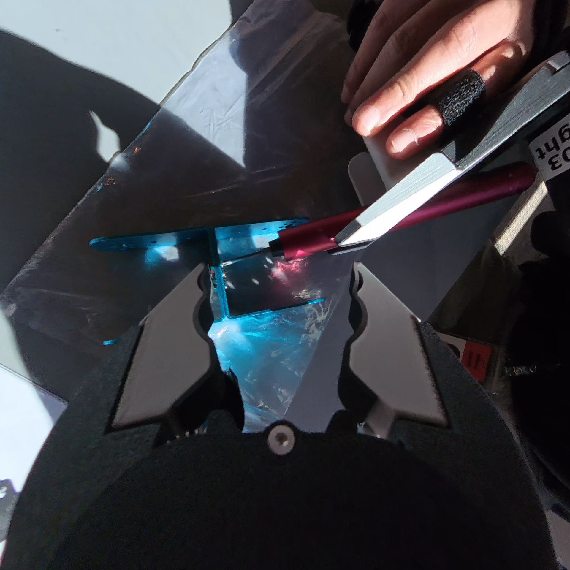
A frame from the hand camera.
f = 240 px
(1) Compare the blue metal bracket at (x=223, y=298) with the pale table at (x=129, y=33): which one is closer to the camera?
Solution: the blue metal bracket
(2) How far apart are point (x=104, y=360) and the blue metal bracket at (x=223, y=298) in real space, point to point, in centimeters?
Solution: 6.9 centimeters
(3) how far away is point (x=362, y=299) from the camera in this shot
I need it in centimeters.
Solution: 10.1 centimeters
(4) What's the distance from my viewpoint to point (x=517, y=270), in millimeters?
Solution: 407 millimeters
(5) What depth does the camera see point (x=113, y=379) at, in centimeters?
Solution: 6.8 centimeters
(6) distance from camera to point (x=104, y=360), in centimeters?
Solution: 7.3 centimeters
